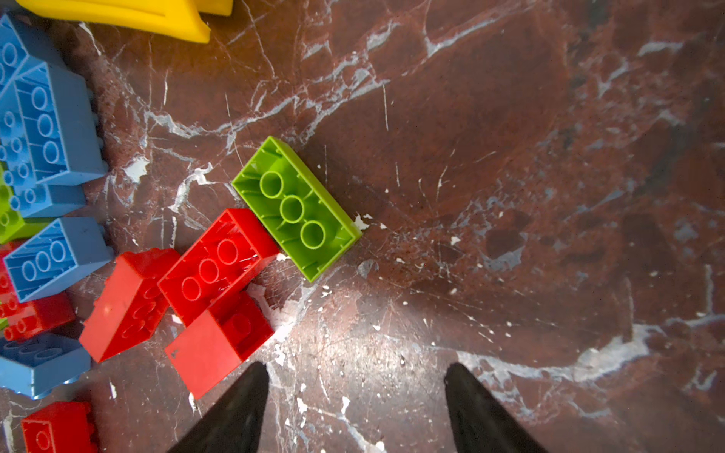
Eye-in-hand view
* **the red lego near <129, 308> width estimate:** 1.6 in.
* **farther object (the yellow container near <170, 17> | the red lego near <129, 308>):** The red lego.
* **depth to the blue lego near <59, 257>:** 6.7 in.
